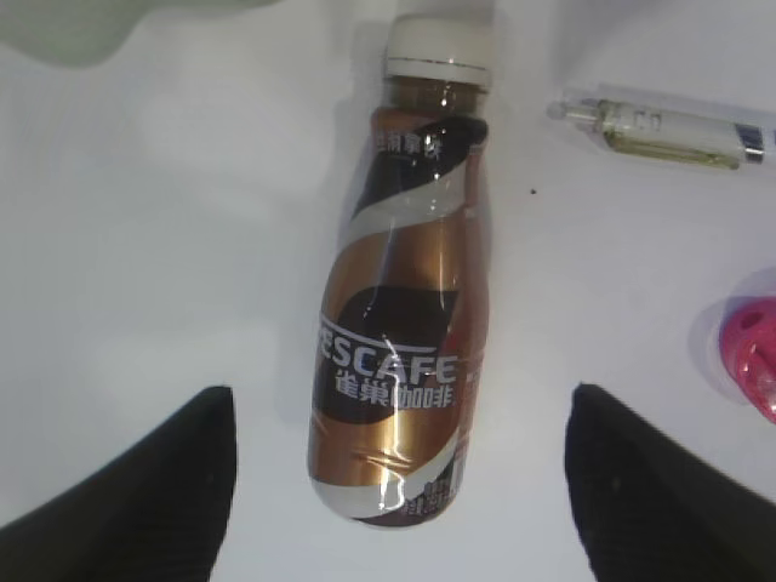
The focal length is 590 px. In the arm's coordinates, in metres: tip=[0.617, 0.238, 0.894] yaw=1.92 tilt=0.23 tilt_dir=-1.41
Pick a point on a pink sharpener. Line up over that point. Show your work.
Pink sharpener: pixel (747, 336)
Where the gripper would land: (447, 306)
Gap right in the picture ≈ 0.097 m
Gap up in the picture ≈ -0.016 m
Picture right, in the arm's axes = (cos(yaw), sin(yaw)) = (cos(1.92), sin(1.92)) = (-0.342, 0.940)
Picture up, in the arm's axes = (-sin(yaw), cos(yaw)) = (-0.940, -0.342)
Move = gap right × picture right + gap up × picture up = 0.097 × (-0.342, 0.940) + (-0.016) × (-0.940, -0.342) = (-0.018, 0.097) m
Target = tip + move = (0.617, 0.238) + (-0.018, 0.097) = (0.599, 0.335) m
Distance to move = √((-0.018)² + 0.097²) = 0.099 m
Lined up to begin with (within 0.02 m)? 0.099 ≥ 0.02, so no
